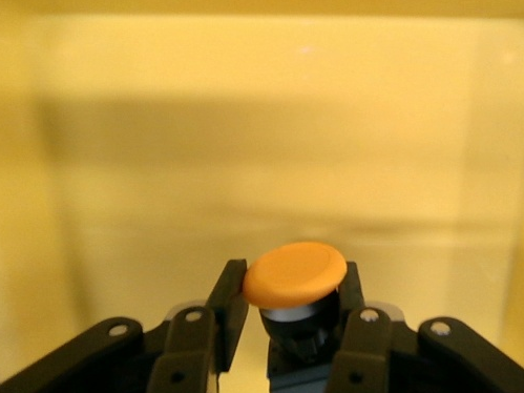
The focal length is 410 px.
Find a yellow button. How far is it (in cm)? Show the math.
Pixel: (293, 275)
Edge pixels: (244, 286), (345, 264)
Size in pixels = sqrt((345 - 244)^2 + (286 - 264)^2) = 103 px
Actual size: about 3.7 cm
Depth = focal length * actual size / size in pixels = 410 * 3.7 / 103 = 14.7 cm
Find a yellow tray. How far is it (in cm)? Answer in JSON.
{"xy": [193, 103], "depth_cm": 17.8}
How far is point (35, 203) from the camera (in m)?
0.177
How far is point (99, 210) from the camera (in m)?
0.192
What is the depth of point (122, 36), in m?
0.171
